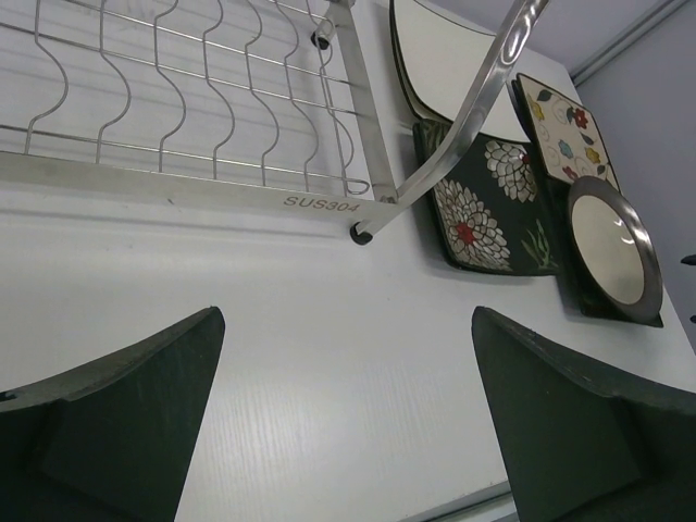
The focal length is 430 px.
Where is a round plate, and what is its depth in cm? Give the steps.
Position in the image: (610, 234)
Endpoints: (577, 179), (654, 317)
Span in pixels = √((654 − 577)² + (317 − 179)²) = 158 px
Actual span ≈ 22.4 cm
Distance = focal length × actual span ÷ span in pixels = 430 × 22.4 ÷ 158 = 61.0 cm
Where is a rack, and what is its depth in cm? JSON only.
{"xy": [187, 102], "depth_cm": 38.2}
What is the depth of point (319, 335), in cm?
36.4
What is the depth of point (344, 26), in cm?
43.8
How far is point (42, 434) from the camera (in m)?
0.064
